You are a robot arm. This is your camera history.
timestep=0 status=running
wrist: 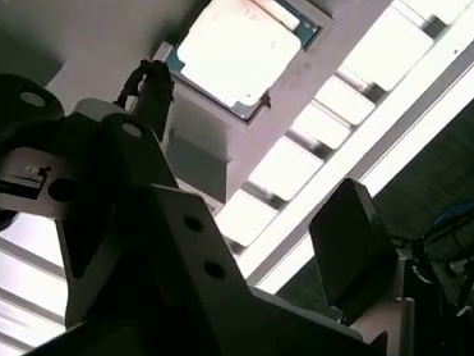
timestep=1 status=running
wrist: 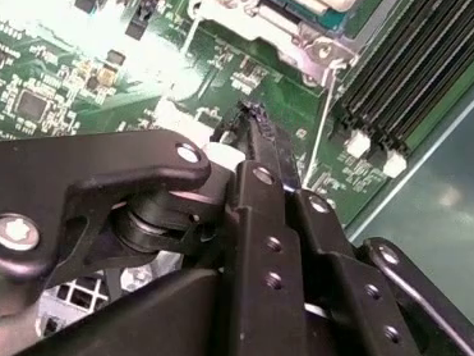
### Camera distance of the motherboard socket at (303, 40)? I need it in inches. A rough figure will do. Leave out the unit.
8

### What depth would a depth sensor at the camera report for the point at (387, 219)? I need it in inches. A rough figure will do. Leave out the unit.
10

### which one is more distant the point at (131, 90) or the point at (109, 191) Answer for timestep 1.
point at (131, 90)

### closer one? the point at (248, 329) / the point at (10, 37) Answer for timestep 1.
point at (248, 329)

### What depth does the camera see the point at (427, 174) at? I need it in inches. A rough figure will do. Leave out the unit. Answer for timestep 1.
9

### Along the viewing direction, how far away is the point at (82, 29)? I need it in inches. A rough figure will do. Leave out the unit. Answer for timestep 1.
8

